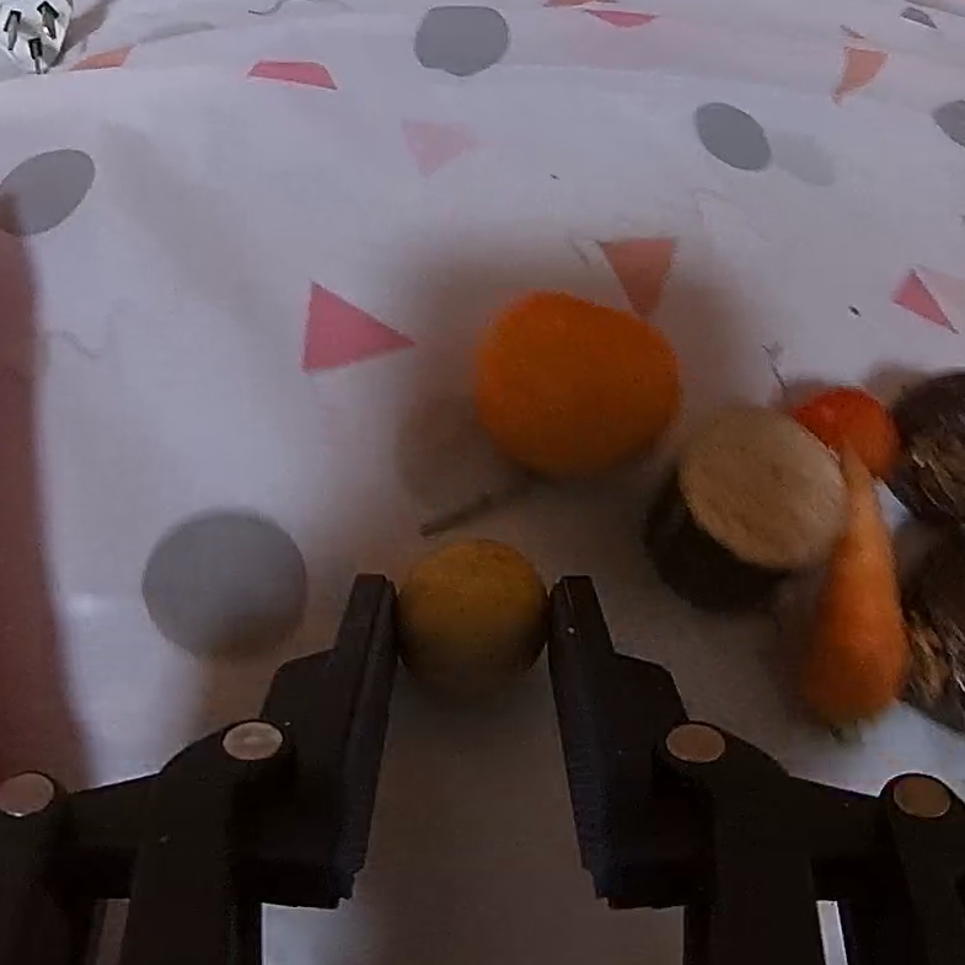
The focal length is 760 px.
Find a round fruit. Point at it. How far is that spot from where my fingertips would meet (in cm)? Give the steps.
Where the fingertips would meet: at (467, 593), depth ≈ 13.1 cm
Round fruit: at (573, 380), depth ≈ 13.5 cm
Forward = object depth - fingertip depth = 13.5 - 13.1 = 0.4 cm
Right of the fingertips ≈ 1.9 cm
Down from the fingertips ≈ -3.8 cm
Straight-line distance = sqrt(forward^2 + right^2 + down^2) = sqrt(0.4^2 + 1.9^2 + (-3.8)^2) = 4.3 cm
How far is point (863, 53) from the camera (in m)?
0.249
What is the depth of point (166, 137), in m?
0.186
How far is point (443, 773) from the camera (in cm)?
11.7
